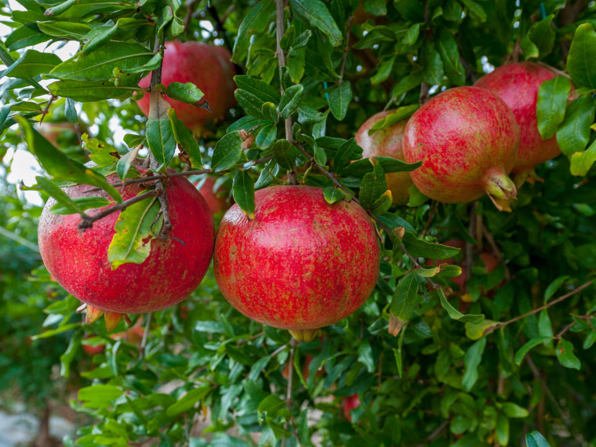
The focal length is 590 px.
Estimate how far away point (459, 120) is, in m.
0.399
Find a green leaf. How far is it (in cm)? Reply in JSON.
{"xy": [103, 63], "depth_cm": 33.7}
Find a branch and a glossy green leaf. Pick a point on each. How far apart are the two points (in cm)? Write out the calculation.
Branch: at (115, 208), depth ≈ 28.5 cm
Glossy green leaf: at (134, 233), depth ≈ 30.2 cm
Offset across the image ≈ 1.3 cm
Depth offset = 30.2 − 28.5 = 1.7 cm
Total distance = √(offset across the image² + depth offset²) = √(1.3² + 1.7²) = 2.1 cm
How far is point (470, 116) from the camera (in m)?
0.396
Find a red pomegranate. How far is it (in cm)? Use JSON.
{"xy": [130, 279], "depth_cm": 32.8}
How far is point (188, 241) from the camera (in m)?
0.341
